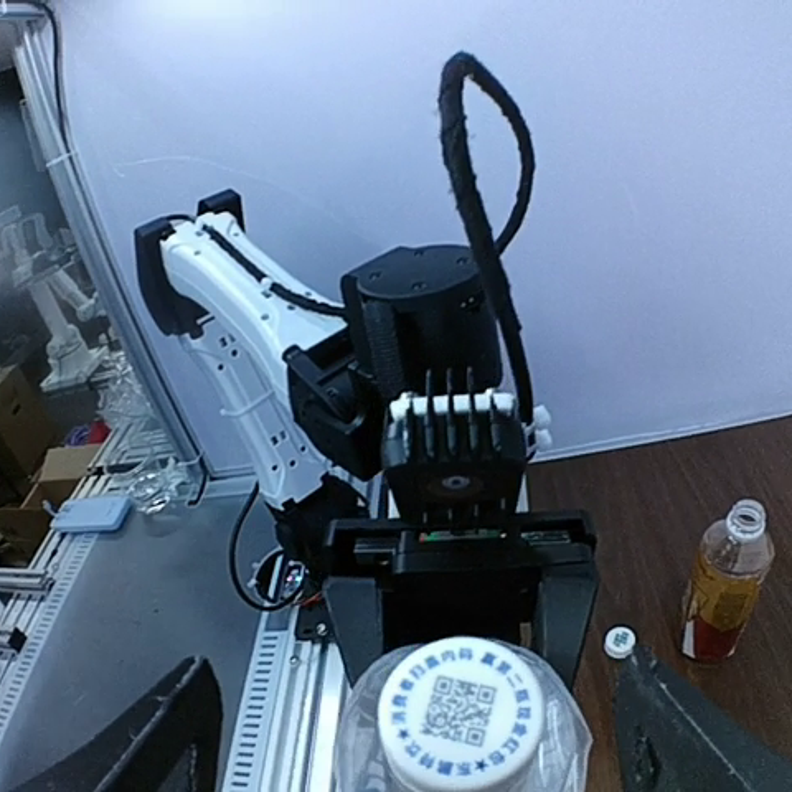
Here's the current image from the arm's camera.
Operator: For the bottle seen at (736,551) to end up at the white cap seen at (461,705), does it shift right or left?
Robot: left
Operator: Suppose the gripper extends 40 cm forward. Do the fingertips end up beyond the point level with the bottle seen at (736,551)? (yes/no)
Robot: yes
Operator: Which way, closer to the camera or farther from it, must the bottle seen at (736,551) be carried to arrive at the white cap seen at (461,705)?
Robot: closer
